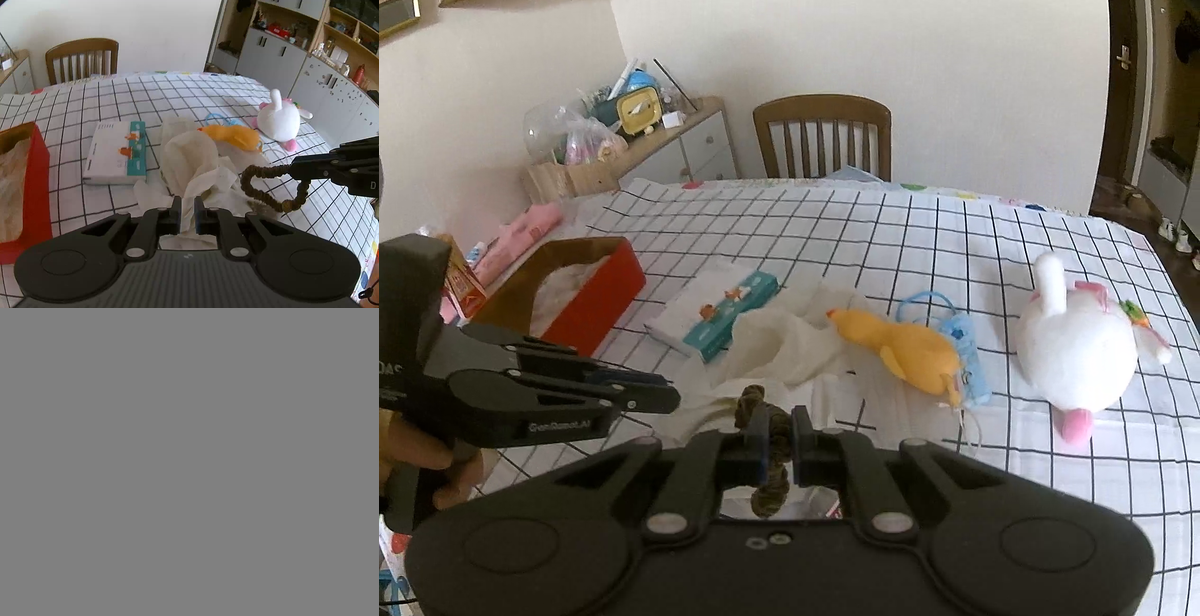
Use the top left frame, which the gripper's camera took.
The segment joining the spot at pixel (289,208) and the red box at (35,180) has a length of 0.29 m.
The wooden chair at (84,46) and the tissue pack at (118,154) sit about 0.89 m from each other.
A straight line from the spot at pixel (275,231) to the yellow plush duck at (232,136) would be 0.22 m long.
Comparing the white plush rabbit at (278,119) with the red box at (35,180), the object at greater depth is the white plush rabbit.
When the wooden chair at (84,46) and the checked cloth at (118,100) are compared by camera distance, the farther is the wooden chair.
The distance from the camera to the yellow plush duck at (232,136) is 0.28 m.
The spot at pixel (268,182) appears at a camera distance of 0.27 m.
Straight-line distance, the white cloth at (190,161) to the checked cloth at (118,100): 0.24 m.
